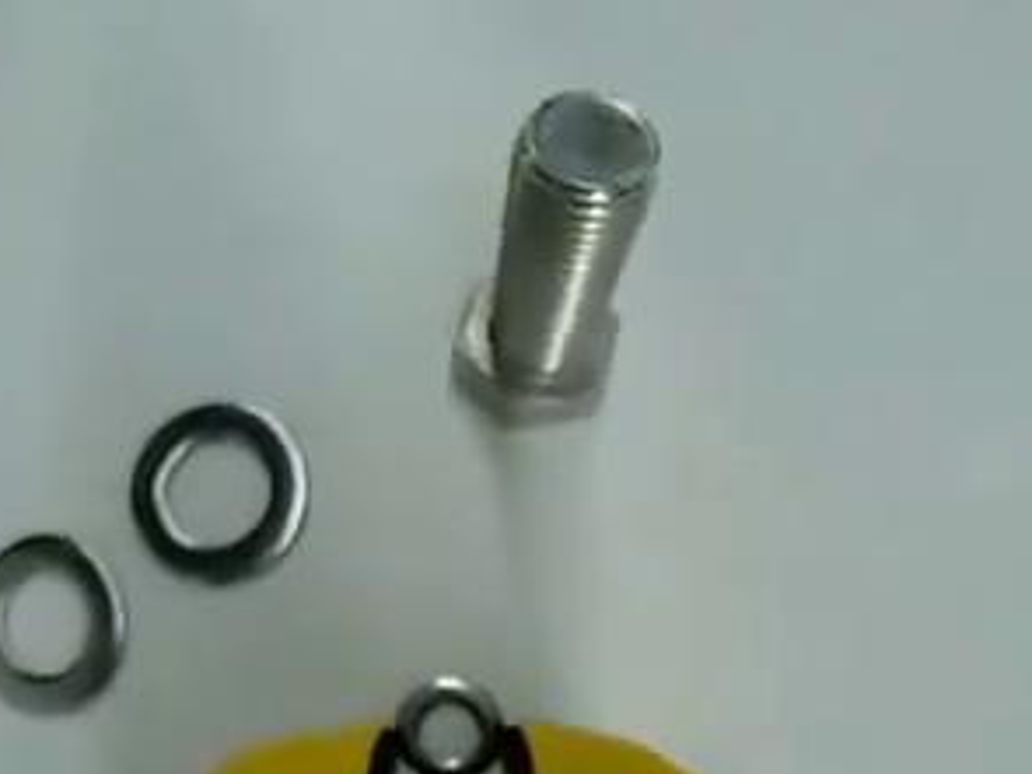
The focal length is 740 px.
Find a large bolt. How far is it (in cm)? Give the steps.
Pixel: (540, 327)
Edge pixels: (501, 246), (620, 275)
Size in pixels = √((620 - 501)² + (275 - 246)²) = 122 px
Actual size ≈ 1.8 cm
Depth = focal length × actual size / size in pixels = 740 × 1.8 / 122 = 10.9 cm
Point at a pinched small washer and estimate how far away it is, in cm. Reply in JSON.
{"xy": [446, 695], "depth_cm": 12.6}
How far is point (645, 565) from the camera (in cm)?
13.4
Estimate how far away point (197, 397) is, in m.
0.149
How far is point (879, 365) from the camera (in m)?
0.148
